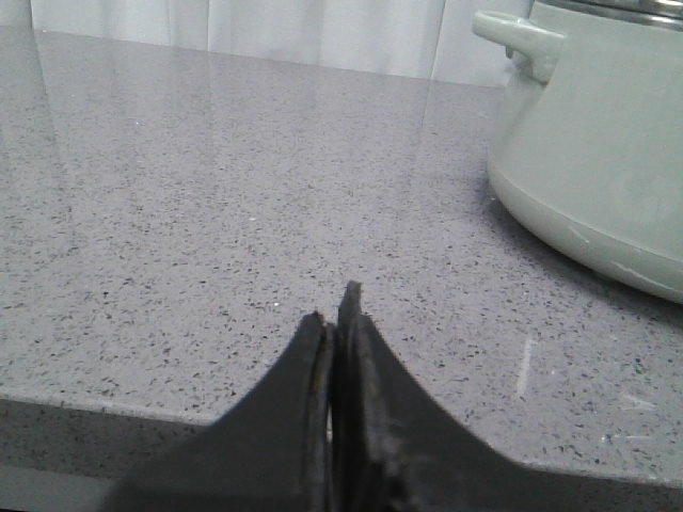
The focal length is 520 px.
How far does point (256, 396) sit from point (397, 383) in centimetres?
2.4

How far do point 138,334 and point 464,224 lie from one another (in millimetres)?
210

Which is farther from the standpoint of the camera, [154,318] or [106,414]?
[154,318]

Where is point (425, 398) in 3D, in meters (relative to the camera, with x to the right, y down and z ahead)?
(0.013, 0.027, 0.084)

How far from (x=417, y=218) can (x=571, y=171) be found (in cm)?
10.1

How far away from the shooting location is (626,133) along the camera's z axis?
0.805 feet

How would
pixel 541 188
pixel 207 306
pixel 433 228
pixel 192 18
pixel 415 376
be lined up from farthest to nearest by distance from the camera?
pixel 192 18 → pixel 433 228 → pixel 541 188 → pixel 207 306 → pixel 415 376

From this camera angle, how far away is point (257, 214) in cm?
32.3

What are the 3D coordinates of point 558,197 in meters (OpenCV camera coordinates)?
(0.114, -0.018, 0.277)

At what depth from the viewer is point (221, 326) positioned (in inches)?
8.92

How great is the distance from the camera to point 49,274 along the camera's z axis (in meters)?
0.25

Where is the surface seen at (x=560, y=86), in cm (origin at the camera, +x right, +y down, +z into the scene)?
(11.2, -7.5, 27.0)

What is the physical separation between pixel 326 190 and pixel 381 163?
0.253 feet

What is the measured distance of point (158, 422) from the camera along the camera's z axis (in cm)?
18.2

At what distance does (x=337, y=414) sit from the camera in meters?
0.11

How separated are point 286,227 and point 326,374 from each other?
210 millimetres

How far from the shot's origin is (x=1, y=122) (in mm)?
421

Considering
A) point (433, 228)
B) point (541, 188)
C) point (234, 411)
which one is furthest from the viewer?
point (433, 228)

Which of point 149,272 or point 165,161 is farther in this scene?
point 165,161

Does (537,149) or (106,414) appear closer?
(106,414)

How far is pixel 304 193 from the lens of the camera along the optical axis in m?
0.36

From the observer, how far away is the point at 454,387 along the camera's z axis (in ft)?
0.68

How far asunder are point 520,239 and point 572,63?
0.11m
